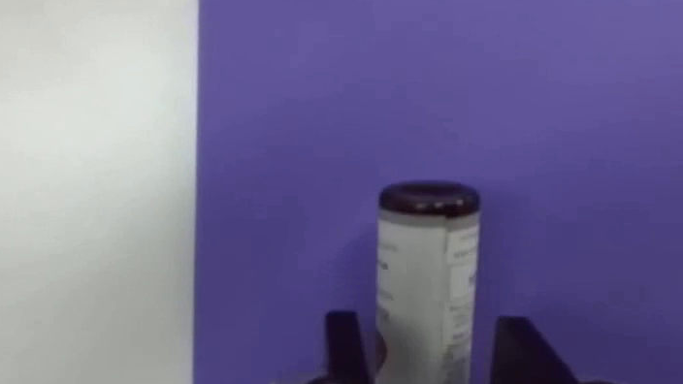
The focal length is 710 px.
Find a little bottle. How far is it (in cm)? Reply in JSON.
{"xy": [423, 316], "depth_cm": 17.1}
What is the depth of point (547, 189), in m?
0.19
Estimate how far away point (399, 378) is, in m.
0.18
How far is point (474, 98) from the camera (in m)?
0.19
